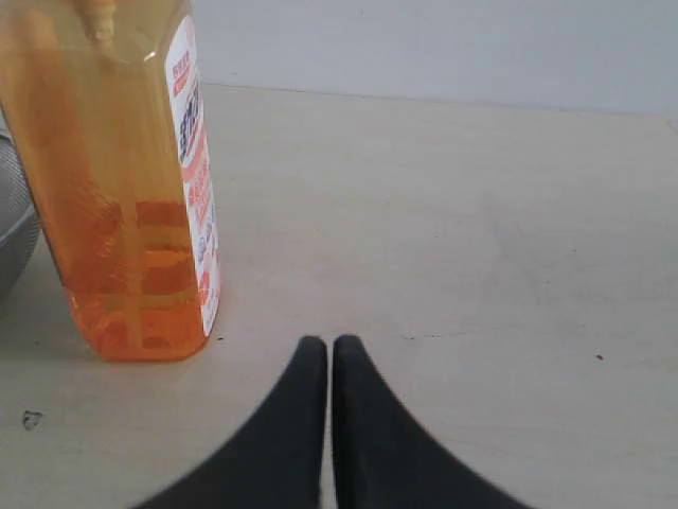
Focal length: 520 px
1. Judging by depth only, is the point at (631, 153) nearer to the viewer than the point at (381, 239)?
no
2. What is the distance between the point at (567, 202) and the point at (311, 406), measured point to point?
~45.5 cm
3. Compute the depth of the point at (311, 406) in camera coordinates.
~8.5 cm
